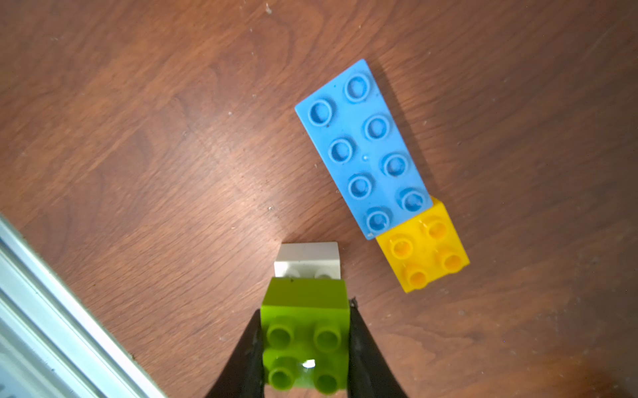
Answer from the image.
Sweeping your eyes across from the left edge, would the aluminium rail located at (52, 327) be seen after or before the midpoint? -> before
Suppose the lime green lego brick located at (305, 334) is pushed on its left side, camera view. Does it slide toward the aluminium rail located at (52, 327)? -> no
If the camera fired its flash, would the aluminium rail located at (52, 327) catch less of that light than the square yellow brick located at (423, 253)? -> yes
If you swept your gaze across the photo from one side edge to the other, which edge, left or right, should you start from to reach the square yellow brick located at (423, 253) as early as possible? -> right
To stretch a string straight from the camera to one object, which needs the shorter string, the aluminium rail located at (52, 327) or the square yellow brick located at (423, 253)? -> the square yellow brick
